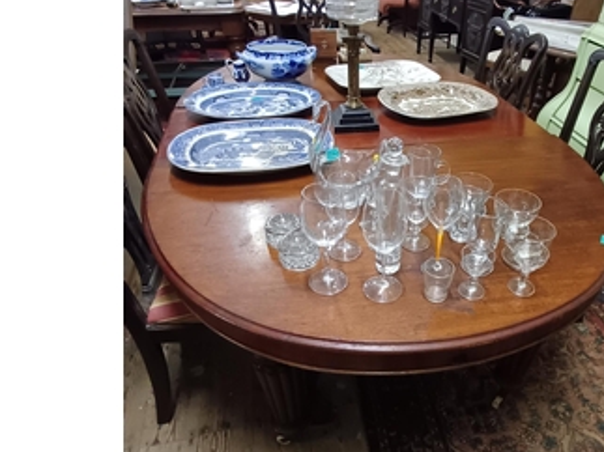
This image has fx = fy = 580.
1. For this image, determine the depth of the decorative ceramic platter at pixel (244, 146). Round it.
1.5 meters
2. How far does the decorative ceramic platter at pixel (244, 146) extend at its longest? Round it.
0.4 meters
